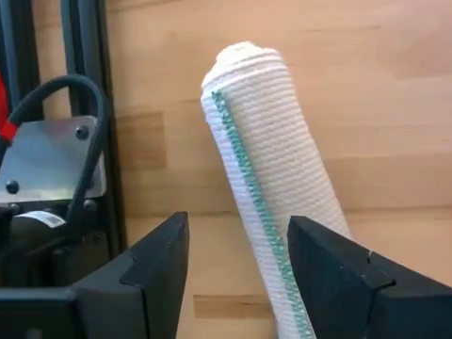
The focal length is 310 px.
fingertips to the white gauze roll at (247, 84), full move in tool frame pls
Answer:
0.7 centimeters right, 4.5 centimeters up and 5.4 centimeters forward
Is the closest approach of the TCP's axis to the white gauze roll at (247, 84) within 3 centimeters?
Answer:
No
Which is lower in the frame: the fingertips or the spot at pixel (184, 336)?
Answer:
The spot at pixel (184, 336)
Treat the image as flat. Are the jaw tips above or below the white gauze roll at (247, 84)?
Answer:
Below
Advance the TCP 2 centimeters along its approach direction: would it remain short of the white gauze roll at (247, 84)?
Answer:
Yes
